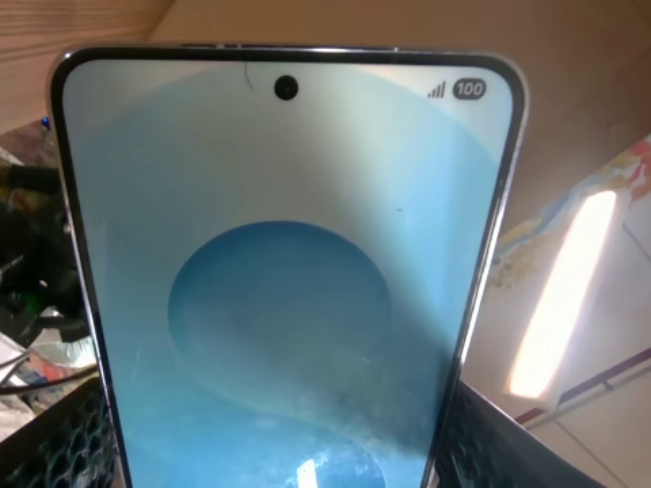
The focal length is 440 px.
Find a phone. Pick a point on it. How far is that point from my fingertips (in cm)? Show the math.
Where the fingertips would meet: at (271, 401), depth ~ 9.5 cm
Phone: at (285, 174), depth ~ 6.8 cm
Forward = object depth - fingertip depth = 6.8 - 9.5 = -2.7 cm
Right of the fingertips ~ 0.2 cm
Down from the fingertips ~ -4.5 cm
Straight-line distance = sqrt(forward**2 + right**2 + down**2) = sqrt((-2.7)**2 + 0.2**2 + (-4.5)**2) = 5.3 cm
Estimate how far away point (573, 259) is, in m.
2.313
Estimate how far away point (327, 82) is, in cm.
6.3
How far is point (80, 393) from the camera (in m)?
0.081
